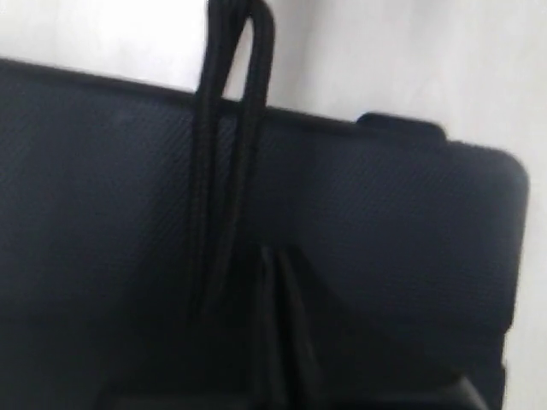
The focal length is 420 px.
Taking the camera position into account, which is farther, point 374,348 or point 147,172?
point 147,172

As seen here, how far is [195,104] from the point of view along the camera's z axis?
117mm

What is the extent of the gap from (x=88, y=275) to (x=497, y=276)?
120mm

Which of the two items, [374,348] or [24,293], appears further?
[24,293]

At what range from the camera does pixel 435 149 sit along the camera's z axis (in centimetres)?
12.6

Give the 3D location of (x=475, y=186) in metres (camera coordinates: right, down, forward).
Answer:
(0.062, 0.000, 0.128)

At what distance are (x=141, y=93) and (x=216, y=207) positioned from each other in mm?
37

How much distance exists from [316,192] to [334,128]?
0.019 metres

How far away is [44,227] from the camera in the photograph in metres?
0.111

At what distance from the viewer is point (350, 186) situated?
0.122 m

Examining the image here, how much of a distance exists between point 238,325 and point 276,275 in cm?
2.7

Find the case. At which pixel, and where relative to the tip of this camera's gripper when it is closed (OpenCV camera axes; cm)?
(411, 239), offset (4.0, -1.6, 0.6)

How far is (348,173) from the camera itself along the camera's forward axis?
0.122 m

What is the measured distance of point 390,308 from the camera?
0.125m

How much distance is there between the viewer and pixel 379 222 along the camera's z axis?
12.3 centimetres

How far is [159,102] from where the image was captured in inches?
4.51

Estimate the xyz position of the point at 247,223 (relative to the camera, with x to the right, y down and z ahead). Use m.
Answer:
(-0.007, 0.010, 0.117)
